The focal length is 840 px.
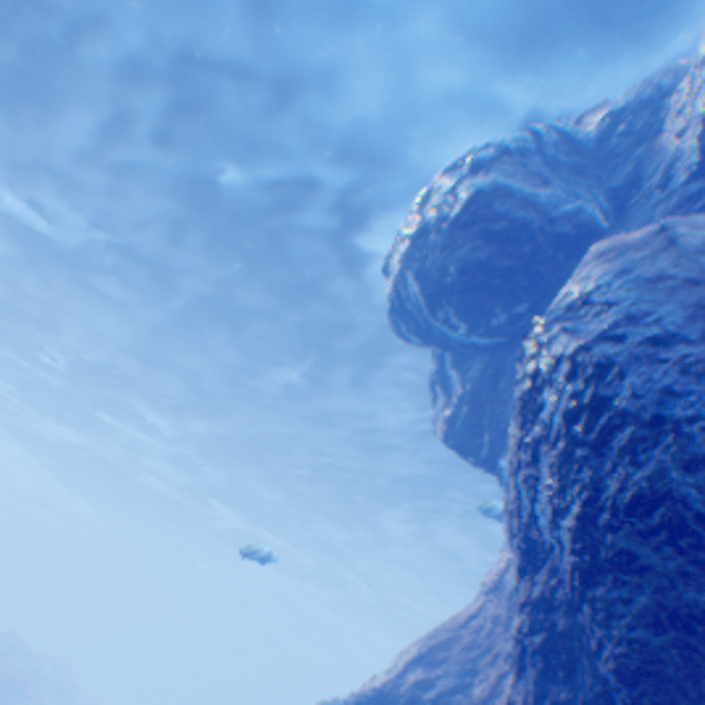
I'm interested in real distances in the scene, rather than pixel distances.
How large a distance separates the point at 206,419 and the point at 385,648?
42.0m

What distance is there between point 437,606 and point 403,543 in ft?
33.9

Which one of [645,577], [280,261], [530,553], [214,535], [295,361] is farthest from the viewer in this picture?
[214,535]

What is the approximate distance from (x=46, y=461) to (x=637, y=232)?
4734cm

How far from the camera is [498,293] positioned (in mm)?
9260

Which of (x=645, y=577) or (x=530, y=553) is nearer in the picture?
(x=645, y=577)

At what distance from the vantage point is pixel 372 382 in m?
21.8

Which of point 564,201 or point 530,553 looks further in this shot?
point 564,201

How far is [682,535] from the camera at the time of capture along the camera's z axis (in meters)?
5.12

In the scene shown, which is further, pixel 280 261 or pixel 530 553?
pixel 280 261

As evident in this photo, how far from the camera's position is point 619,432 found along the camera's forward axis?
5478 millimetres

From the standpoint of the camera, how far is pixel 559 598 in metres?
6.00

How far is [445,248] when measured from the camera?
9276 millimetres

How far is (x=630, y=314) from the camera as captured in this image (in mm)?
6043

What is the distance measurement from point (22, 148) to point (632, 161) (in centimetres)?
1353

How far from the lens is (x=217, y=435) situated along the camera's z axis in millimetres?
30950

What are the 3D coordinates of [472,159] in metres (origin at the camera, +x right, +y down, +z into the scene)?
(1.21, -1.89, 9.47)

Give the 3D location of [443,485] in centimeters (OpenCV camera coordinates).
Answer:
(282, 436, 2642)

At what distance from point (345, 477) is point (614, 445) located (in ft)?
80.1

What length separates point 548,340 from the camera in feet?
20.4

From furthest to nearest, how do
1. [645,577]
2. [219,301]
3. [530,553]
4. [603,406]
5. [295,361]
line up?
[295,361] → [219,301] → [530,553] → [603,406] → [645,577]

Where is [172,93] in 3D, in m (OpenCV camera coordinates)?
(-3.05, -4.11, 14.91)

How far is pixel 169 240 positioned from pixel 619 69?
1088 centimetres
